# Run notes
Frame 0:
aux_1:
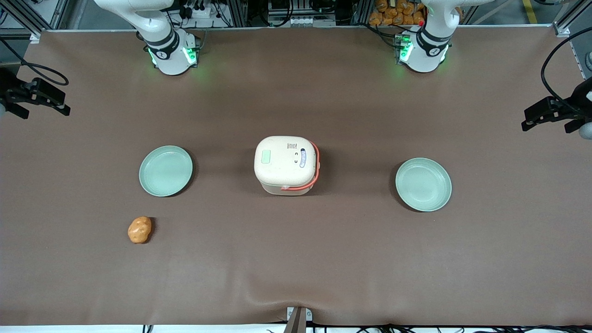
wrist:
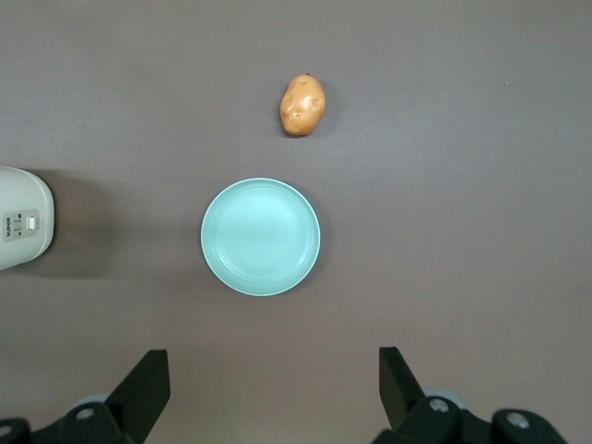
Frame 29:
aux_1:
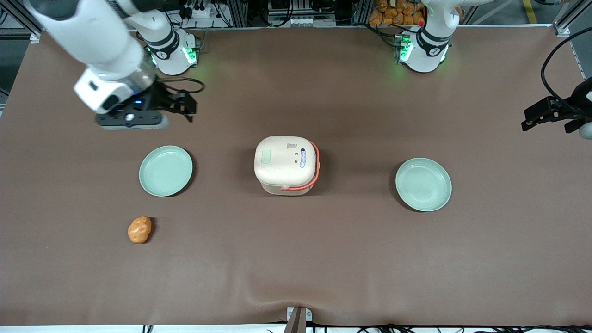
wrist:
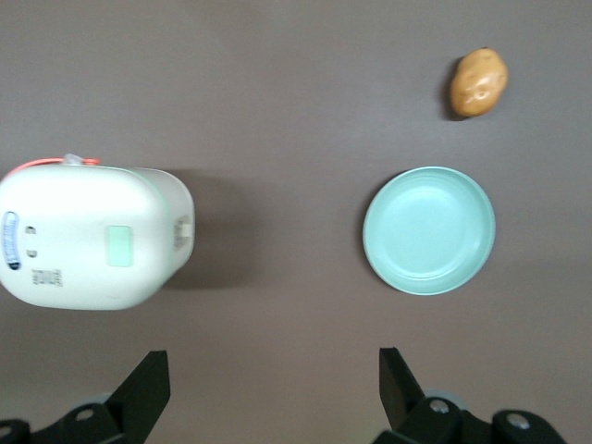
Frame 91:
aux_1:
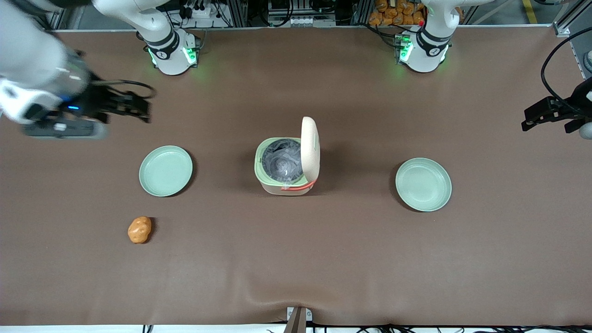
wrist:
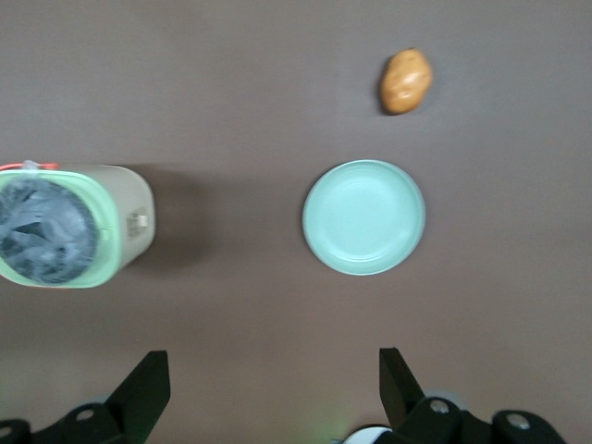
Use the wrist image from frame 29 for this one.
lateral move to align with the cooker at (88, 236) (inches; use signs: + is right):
-8
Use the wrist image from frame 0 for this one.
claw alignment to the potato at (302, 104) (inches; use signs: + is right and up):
[0, 7]
